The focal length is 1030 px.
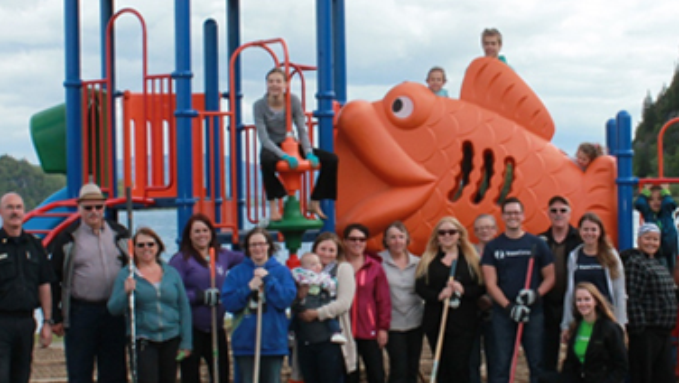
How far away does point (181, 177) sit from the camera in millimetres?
8615

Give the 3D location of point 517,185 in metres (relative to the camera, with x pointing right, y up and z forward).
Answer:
(1.52, 0.05, 8.71)

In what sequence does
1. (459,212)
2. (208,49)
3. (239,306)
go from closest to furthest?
(239,306)
(459,212)
(208,49)

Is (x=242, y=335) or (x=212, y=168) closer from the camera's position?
(x=242, y=335)

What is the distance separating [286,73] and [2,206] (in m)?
2.59

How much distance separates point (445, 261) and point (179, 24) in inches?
124

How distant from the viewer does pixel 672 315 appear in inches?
290

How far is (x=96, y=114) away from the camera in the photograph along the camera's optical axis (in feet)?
32.2

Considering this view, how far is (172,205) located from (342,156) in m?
1.65

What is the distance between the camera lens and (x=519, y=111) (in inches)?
353

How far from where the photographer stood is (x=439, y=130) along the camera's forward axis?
28.9ft

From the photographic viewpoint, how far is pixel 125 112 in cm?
932

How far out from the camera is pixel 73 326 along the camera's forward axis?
24.0 ft

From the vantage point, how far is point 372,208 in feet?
29.0

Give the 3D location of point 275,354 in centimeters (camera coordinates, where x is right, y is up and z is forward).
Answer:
(-43, -111, 704)

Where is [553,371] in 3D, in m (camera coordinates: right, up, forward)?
(1.56, -1.31, 7.42)

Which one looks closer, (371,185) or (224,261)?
(224,261)

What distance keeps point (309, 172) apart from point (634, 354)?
306cm

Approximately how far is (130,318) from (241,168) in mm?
2350

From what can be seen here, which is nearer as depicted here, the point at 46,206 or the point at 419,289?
the point at 419,289

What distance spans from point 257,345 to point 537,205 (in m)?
2.99

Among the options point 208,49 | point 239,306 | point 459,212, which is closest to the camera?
point 239,306

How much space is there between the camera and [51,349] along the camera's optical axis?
1389 cm
